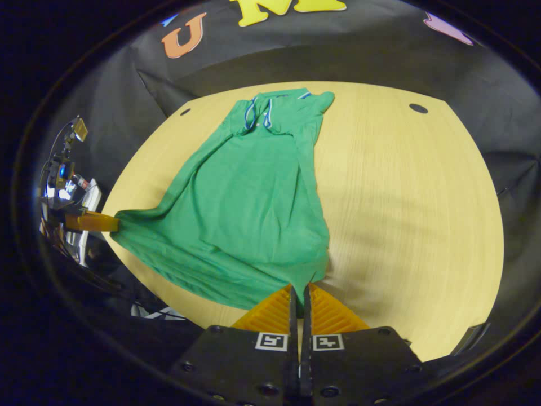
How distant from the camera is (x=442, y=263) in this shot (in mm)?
142

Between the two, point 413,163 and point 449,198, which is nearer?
point 449,198

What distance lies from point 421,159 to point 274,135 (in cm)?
29.0

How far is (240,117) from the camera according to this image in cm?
40.9

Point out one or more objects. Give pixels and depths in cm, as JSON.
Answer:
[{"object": "table", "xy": [419, 197], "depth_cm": 19.7}, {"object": "shirt", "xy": [245, 197], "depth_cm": 28.2}]

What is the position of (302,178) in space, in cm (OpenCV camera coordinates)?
(4.8, -4.3, 26.9)

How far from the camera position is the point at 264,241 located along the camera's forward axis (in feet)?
0.774

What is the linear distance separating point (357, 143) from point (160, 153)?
0.553 meters

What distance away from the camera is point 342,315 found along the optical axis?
0.084 m

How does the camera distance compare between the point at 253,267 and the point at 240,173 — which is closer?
the point at 253,267

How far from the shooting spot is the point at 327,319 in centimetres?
8.3

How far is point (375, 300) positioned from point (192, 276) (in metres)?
0.247

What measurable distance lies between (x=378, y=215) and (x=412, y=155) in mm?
156

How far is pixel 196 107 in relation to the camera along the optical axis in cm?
61.3

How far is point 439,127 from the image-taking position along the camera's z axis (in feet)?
0.790

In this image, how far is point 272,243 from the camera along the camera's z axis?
0.231 meters

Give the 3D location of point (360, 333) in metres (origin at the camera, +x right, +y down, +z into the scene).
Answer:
(0.039, 0.072, 0.056)

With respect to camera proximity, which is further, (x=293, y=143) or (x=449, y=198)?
(x=293, y=143)
